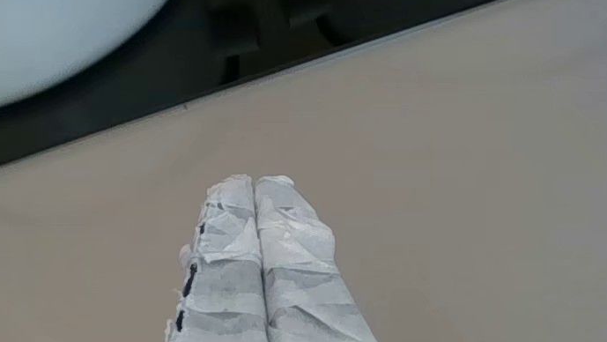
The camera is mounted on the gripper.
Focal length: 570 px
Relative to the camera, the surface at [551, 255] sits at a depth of 10.5 inches.
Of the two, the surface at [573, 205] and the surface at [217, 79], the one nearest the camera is the surface at [573, 205].
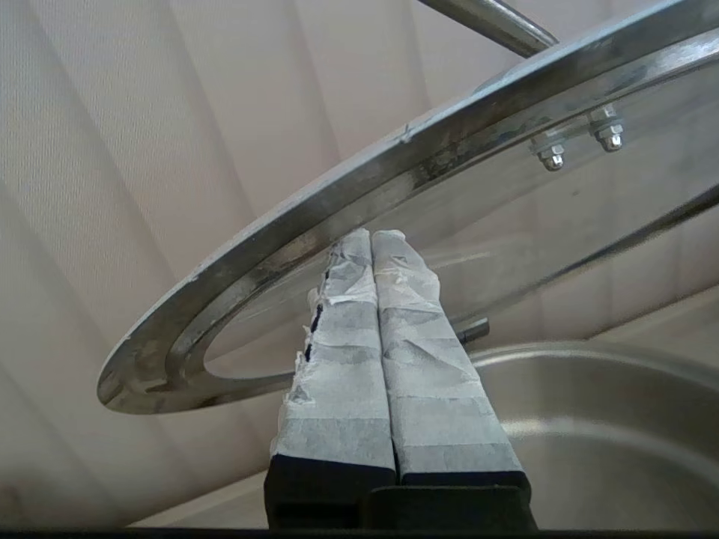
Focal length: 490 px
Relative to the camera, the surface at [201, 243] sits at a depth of 15.0 inches.
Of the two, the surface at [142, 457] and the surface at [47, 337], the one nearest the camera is the surface at [47, 337].
